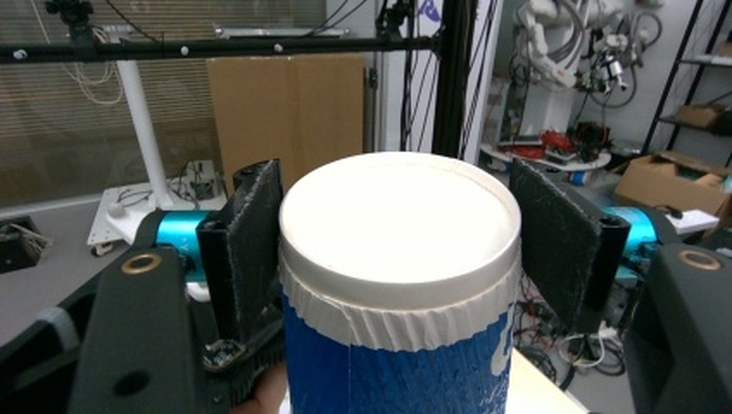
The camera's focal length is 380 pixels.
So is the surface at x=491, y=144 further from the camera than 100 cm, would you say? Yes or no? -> yes
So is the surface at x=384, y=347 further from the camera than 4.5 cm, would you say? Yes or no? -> yes
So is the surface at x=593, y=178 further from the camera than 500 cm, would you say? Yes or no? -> no
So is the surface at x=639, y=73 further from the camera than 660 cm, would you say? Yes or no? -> no
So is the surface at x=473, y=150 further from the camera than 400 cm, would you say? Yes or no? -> no
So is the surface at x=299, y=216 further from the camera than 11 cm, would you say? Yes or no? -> no
